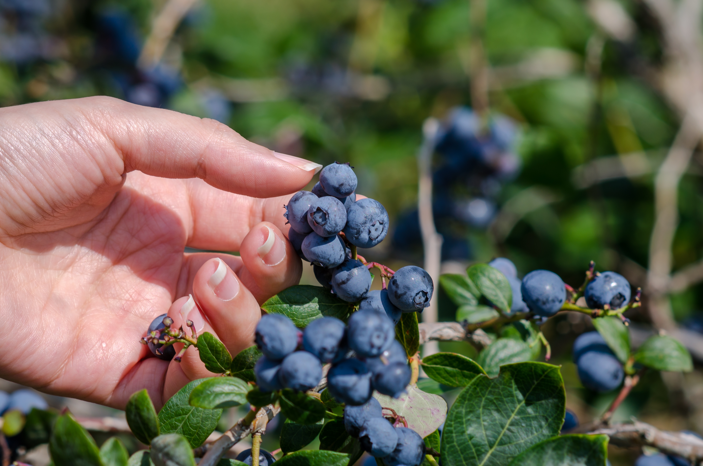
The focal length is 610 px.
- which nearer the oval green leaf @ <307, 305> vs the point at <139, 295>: oval green leaf @ <307, 305>
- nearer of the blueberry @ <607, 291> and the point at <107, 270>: blueberry @ <607, 291>
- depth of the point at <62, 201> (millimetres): 224
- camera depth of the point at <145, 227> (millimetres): 258
